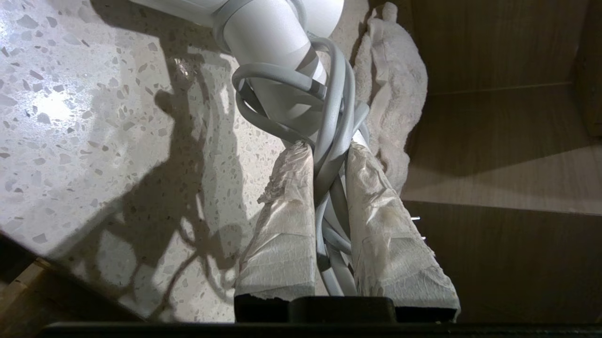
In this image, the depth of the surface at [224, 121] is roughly 20.4 centimeters.
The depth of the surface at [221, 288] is 20.4 centimeters.
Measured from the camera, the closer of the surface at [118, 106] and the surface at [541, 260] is the surface at [118, 106].
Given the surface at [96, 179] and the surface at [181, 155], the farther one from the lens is the surface at [181, 155].
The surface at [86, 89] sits 13.4 centimeters from the camera.
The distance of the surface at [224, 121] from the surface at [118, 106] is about 6.9 centimeters.
